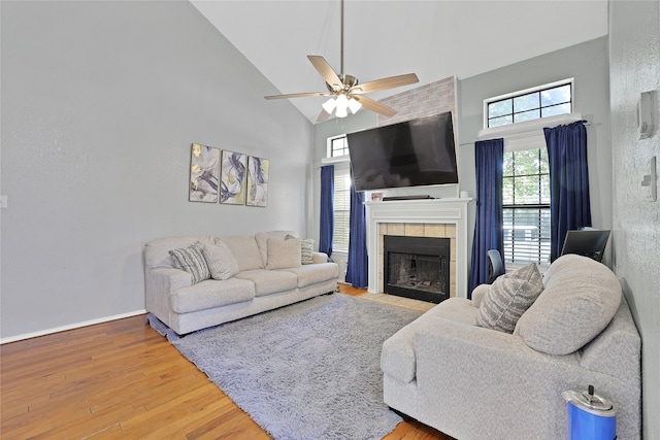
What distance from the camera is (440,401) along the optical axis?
1.42m

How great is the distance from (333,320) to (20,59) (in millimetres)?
3972

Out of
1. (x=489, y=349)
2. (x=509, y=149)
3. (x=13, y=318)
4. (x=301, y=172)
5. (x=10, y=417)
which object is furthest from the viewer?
(x=301, y=172)

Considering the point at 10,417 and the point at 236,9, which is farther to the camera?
the point at 236,9

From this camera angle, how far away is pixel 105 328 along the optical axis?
3.07 meters

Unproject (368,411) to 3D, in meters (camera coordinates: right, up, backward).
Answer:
(0.22, -1.11, -1.69)

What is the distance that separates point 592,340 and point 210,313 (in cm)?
287

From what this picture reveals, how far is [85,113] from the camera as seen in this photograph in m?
3.12

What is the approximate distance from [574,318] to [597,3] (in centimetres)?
329

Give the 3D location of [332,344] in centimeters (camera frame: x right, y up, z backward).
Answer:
(2, -111, -261)

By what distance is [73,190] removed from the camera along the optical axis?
9.99ft

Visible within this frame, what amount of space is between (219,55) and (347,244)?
355 cm

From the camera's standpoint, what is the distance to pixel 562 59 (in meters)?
3.21

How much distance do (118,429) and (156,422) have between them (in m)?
0.19

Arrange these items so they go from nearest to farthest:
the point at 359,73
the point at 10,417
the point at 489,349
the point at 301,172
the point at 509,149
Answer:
the point at 489,349 < the point at 10,417 < the point at 509,149 < the point at 359,73 < the point at 301,172

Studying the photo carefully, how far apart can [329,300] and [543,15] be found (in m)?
4.02

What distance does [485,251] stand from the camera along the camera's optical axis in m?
3.61

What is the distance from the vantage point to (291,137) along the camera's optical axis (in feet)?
17.2

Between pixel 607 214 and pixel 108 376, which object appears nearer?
pixel 108 376

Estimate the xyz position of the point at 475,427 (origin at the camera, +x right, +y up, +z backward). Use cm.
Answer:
(66, -94, -132)

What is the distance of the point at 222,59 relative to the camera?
4.24 meters

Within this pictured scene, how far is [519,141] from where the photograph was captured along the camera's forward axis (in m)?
3.49
